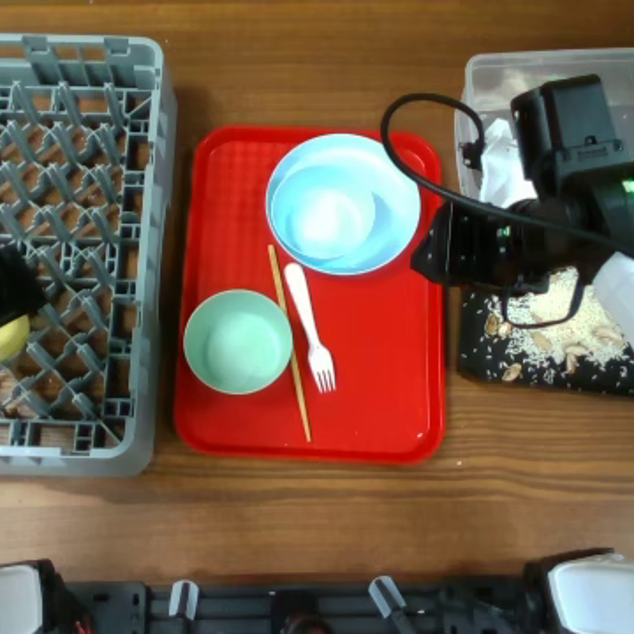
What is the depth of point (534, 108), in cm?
56.3
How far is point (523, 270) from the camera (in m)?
0.612
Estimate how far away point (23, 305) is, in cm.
70.9
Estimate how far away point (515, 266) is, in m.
0.614
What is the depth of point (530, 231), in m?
0.582
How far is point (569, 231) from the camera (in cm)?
49.0
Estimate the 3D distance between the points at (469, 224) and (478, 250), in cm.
2.3
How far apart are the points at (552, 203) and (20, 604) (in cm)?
50.0
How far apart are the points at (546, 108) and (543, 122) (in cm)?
1.1
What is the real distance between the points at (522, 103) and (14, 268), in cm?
45.5
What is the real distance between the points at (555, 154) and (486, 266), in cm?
12.3
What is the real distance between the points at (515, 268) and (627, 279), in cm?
15.2
